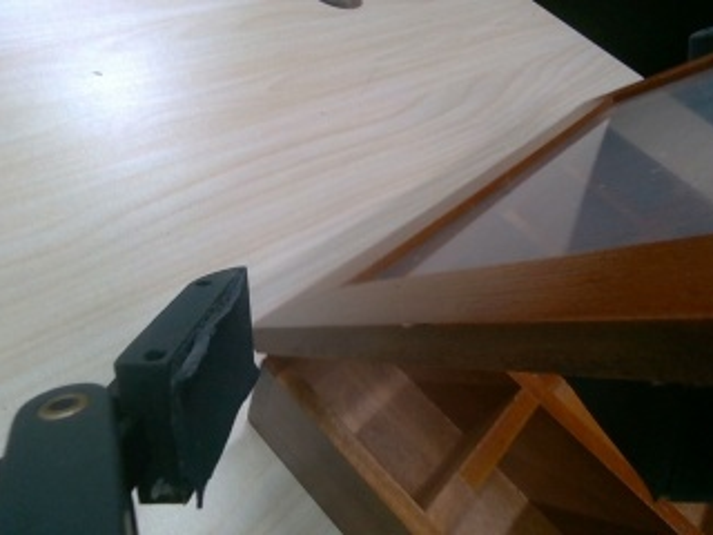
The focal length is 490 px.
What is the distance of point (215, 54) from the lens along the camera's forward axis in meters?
0.318

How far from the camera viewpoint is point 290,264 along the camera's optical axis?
0.234 metres

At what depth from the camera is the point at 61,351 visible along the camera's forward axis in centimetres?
18.2

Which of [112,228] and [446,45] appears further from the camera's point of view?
[446,45]

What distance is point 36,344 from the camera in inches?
7.13

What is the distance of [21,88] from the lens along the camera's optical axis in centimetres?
25.5

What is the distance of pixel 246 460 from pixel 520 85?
37.0 cm

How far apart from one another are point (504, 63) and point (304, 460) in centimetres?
39.0

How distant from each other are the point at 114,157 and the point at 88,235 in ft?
0.168

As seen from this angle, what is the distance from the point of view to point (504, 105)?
1.248 ft

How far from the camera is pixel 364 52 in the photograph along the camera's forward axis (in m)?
0.371

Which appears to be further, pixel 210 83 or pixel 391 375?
pixel 210 83

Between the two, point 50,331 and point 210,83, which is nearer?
point 50,331

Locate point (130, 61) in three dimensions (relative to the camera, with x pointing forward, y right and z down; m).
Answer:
(0.291, -0.136, -0.124)

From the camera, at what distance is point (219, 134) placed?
27.4cm

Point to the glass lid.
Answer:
(602,268)

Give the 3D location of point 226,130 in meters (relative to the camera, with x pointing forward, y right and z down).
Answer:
(0.278, -0.075, -0.079)

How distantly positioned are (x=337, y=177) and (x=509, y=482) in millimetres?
178
